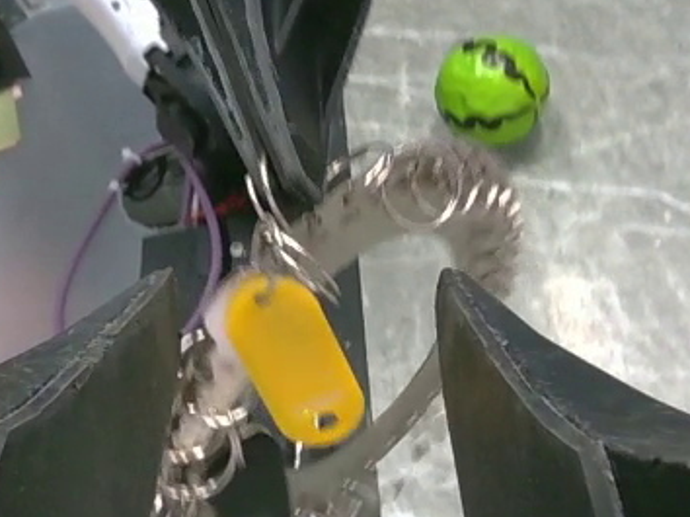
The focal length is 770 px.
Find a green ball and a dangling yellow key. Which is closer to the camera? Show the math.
Green ball: at (494, 86), depth ≈ 53.1 cm
Dangling yellow key: at (264, 317), depth ≈ 18.0 cm
Comparison: 18.0 < 53.1
Closer: dangling yellow key
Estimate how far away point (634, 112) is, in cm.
58.3
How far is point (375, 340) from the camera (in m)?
0.52
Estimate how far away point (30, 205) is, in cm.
64.6
